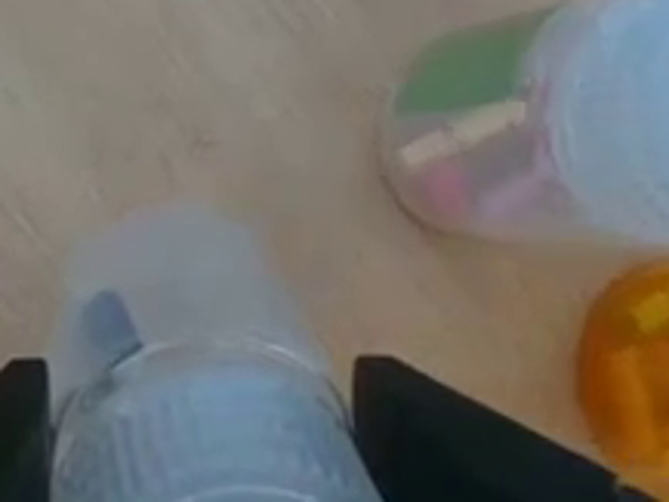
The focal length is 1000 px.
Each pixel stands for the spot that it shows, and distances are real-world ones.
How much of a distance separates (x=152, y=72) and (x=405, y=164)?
4.1 centimetres

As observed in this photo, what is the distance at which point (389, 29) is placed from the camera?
16.6 centimetres

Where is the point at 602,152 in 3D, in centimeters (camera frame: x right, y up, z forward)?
(2.7, 1.1, 11.5)

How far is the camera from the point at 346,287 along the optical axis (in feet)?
0.543

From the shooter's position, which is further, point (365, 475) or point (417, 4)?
point (417, 4)

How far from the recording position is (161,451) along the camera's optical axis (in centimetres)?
8.8

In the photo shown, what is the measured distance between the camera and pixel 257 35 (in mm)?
157

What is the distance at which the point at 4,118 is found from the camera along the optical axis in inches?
5.60

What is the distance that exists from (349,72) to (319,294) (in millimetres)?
36

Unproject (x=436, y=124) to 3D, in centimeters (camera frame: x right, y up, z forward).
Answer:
(1.3, 1.8, 14.6)

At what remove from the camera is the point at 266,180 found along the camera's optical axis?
159mm

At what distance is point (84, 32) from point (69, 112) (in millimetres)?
12

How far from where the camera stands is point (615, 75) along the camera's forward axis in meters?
0.113

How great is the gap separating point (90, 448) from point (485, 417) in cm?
3.6

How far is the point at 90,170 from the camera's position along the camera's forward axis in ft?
0.485

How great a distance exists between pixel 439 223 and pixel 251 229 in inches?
1.17

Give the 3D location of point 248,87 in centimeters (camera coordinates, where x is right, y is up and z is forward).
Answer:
(-1.4, 2.6, 15.7)

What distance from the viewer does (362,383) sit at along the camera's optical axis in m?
0.106
